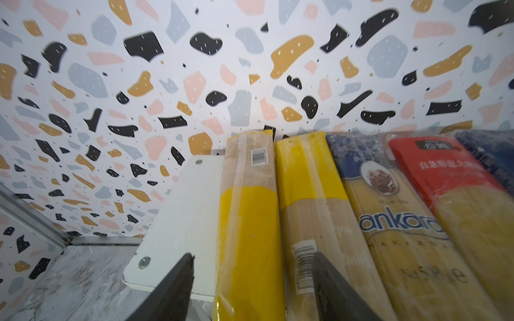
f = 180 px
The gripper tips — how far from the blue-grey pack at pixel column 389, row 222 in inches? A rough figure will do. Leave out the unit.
6
